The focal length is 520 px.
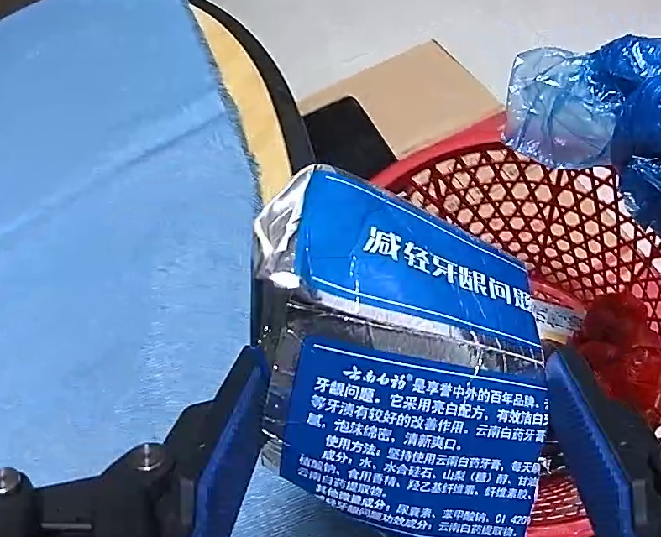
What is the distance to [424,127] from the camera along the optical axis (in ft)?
1.598

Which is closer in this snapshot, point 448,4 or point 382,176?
point 382,176

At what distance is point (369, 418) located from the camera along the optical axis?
4.22 inches

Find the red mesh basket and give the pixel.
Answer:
[584,237]

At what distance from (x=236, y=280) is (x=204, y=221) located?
4.4cm

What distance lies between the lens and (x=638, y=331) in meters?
0.278

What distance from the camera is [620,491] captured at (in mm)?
70

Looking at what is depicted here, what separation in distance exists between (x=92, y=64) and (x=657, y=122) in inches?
16.30

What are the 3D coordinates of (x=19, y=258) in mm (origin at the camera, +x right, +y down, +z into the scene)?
(-205, -2, 296)

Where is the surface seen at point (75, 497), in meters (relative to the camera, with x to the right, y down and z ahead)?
(-0.045, 0.039, 0.074)

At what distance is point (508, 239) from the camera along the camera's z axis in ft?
1.203

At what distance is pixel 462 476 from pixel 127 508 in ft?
0.238

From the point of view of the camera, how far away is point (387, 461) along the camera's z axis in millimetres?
107

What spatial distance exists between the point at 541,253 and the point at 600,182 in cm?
8.4

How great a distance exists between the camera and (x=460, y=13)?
4.017ft

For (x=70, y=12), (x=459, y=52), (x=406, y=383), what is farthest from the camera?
(x=459, y=52)

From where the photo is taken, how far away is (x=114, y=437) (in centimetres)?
22.3

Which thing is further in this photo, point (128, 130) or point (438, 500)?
point (128, 130)
